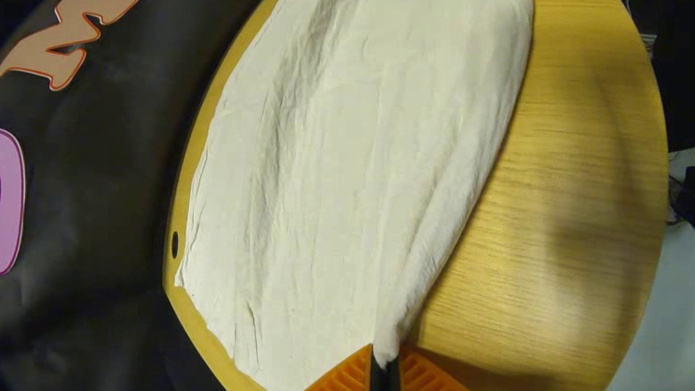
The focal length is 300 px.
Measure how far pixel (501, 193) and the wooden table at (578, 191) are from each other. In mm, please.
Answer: 31
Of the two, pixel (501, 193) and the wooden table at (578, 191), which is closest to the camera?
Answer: wooden table at (578, 191)
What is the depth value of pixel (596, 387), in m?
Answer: 0.059
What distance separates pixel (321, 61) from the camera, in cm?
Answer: 21.1
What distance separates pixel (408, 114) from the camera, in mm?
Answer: 143
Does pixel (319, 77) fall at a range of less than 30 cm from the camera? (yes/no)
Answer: yes
